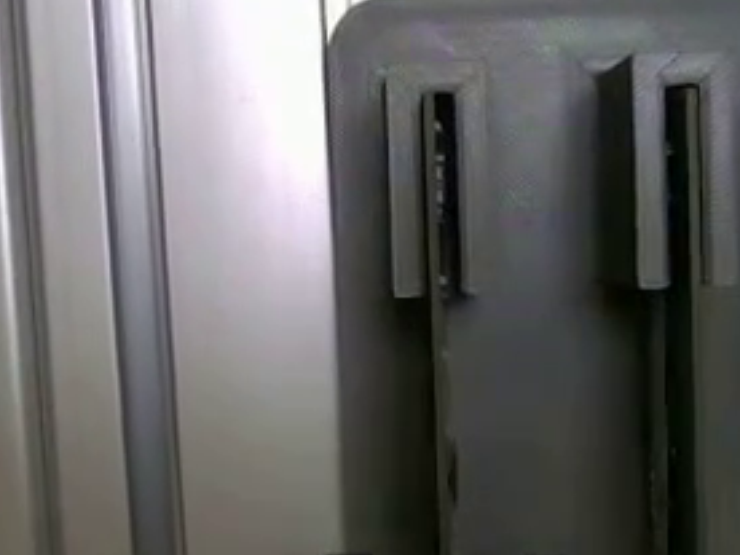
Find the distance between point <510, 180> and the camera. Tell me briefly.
It's about 179 millimeters away.
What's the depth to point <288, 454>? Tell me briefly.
Approximately 184 millimeters.
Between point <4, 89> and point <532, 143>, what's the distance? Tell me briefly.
92 millimeters
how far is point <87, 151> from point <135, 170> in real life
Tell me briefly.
My estimate is 9 millimeters.
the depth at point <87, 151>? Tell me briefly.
Point <87, 151> sits about 184 millimeters away.
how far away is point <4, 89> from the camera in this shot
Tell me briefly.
Somewhere near 184 millimeters.
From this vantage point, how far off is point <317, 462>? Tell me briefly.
I'd estimate 184 millimeters.
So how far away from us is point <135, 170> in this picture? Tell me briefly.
That's 186 millimeters.
